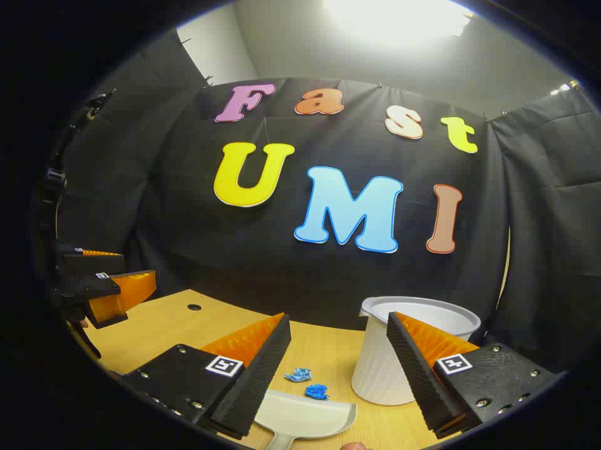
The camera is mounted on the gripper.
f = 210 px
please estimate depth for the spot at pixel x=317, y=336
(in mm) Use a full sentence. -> From the lens, the spot at pixel x=317, y=336 is about 525 millimeters away.
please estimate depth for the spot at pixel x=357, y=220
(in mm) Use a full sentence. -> From the lens, the spot at pixel x=357, y=220 is about 647 millimeters away.
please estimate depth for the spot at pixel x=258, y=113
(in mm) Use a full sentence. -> From the lens, the spot at pixel x=258, y=113 is about 791 millimeters away.
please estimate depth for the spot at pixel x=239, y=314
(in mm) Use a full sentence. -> From the lens, the spot at pixel x=239, y=314 is about 578 millimeters away.
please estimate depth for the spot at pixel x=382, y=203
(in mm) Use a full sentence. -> From the lens, the spot at pixel x=382, y=203 is about 644 millimeters away.
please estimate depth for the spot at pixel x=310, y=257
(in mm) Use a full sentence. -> From the lens, the spot at pixel x=310, y=257 is about 667 millimeters away.
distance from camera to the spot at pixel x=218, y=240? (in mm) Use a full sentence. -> The depth at the spot at pixel x=218, y=240 is 723 millimeters.
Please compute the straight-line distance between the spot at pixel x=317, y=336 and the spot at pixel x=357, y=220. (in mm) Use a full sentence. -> The distance of the spot at pixel x=317, y=336 from the spot at pixel x=357, y=220 is about 450 millimeters.
